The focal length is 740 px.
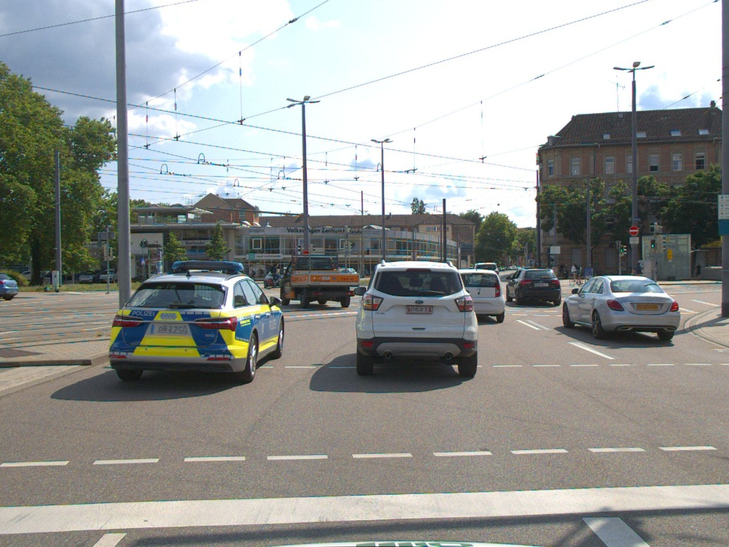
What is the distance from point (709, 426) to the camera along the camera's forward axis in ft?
24.3

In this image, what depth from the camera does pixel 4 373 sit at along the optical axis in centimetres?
1070

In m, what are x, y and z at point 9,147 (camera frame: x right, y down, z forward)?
(-30.77, -10.37, 64.24)

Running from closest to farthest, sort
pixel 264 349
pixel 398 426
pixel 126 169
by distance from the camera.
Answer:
pixel 398 426 → pixel 264 349 → pixel 126 169

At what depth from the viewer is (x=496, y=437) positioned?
6.82 m

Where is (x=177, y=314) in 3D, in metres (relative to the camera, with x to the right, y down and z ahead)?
(-2.31, 0.48, 9.09)

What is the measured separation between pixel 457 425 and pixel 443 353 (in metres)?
2.79

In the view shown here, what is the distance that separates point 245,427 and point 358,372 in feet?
13.2

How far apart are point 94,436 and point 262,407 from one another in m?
2.02

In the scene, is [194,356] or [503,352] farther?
[503,352]

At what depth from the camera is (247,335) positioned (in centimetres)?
967

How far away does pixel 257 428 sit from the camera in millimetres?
7268

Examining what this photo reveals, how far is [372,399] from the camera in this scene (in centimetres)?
894

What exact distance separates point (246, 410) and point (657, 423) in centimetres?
437

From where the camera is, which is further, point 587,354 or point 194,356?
point 587,354

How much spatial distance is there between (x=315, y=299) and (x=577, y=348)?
47.7 feet

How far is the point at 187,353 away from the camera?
9239mm

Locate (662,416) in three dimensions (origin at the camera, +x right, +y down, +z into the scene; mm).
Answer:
(3253, 1484, 7981)

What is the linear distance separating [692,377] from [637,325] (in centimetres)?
513

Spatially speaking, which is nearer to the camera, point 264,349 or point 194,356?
point 194,356

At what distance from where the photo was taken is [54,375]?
1050 centimetres

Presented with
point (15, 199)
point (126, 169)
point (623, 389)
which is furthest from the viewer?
point (15, 199)

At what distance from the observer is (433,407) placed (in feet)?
27.4
